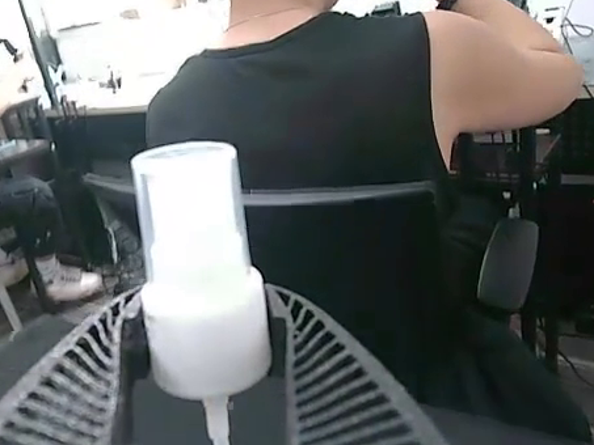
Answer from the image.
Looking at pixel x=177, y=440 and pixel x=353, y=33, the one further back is pixel x=353, y=33.
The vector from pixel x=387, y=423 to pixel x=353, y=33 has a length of 556 mm.
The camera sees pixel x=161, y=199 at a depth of 115 mm.
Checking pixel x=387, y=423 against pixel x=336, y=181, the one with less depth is pixel x=387, y=423.
